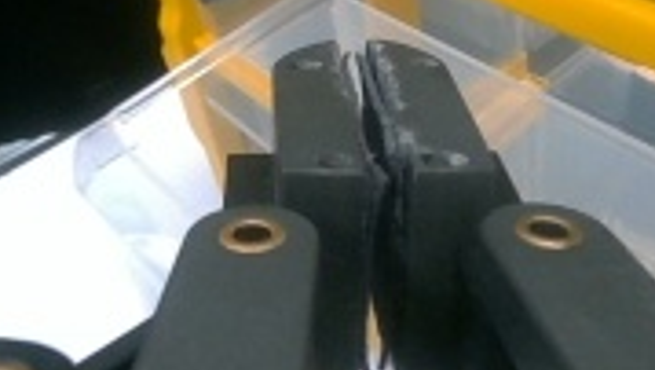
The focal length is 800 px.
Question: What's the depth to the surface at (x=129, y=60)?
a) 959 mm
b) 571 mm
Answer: b) 571 mm

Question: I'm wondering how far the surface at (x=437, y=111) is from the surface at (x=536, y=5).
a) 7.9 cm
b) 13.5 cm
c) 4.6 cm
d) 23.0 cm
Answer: a) 7.9 cm

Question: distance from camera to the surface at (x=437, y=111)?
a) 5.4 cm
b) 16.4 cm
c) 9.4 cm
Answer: c) 9.4 cm

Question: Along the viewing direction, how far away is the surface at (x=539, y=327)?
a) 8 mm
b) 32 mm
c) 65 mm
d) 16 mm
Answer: c) 65 mm

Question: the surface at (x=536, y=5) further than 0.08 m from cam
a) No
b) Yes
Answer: b) Yes

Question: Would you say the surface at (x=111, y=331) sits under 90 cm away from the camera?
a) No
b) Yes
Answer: b) Yes

